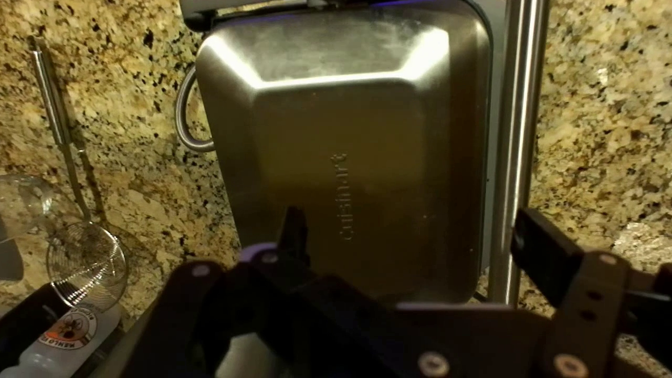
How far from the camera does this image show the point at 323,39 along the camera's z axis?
0.272 meters

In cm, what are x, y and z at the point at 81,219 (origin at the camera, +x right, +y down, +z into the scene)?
(-40.1, 4.7, 60.1)

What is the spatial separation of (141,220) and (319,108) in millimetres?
421

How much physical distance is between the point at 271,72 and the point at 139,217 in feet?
1.325

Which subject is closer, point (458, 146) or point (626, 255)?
point (458, 146)

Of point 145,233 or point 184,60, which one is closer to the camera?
point 184,60

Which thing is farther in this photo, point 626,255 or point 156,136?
point 156,136

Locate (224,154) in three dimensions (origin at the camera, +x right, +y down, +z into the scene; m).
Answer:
(-0.096, -0.030, 0.327)

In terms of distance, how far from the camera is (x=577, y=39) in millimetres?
360

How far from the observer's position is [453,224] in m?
0.312

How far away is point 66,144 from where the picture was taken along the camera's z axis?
520 millimetres

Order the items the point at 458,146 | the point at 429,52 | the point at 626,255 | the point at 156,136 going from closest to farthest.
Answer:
the point at 429,52 → the point at 458,146 → the point at 626,255 → the point at 156,136

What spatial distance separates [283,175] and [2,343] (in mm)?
565

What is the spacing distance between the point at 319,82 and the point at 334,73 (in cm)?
1.2

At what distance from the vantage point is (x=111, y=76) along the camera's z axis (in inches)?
18.82

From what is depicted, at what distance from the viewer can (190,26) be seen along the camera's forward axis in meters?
0.333

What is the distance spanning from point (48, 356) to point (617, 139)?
783 mm

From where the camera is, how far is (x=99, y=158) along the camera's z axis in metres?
0.540

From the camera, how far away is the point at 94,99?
49.8cm

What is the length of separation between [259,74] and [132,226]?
420 millimetres

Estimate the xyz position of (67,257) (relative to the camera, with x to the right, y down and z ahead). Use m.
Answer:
(-0.454, 0.114, 0.648)

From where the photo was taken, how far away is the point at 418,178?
0.296 meters

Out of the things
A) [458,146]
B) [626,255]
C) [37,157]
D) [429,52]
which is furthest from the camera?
[37,157]
